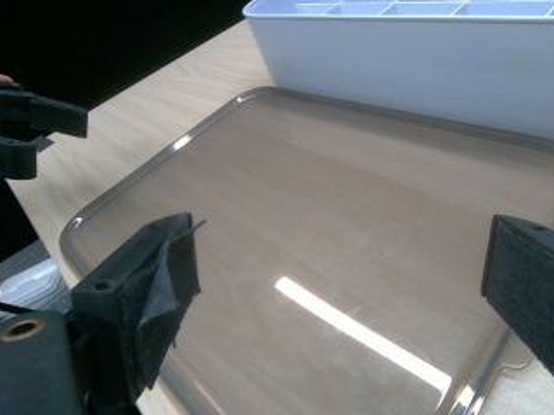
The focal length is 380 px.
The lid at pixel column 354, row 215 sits 23 centimetres from the camera.
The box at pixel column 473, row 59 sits 22 centimetres from the camera.
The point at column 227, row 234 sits 26 centimetres from the camera.
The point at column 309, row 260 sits 22 centimetres from the camera.
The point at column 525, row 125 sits 22 centimetres from the camera.
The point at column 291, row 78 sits 36 centimetres from the camera.
